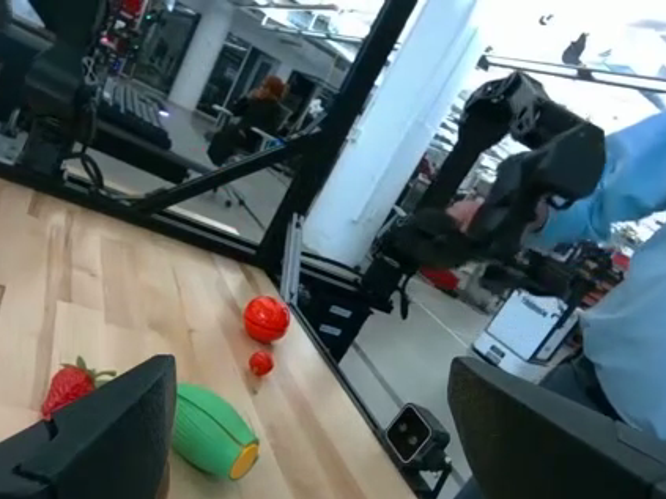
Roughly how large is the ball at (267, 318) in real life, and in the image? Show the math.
Physical size ~ 5.4 cm
Edge pixels: (267, 296), (267, 342)
Size in the image = 342 - 296 = 46 px
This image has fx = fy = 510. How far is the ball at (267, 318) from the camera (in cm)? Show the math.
Depth = focal length * physical size / size in the image = 510 * 5.4 / 46 = 59.9 cm
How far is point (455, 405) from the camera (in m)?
0.10
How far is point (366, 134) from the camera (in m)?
3.72
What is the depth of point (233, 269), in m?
0.77
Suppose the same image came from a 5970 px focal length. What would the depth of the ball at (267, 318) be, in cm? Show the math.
Depth = focal length * physical size / size in the image = 5970 * 5.4 / 46 = 700.8 cm
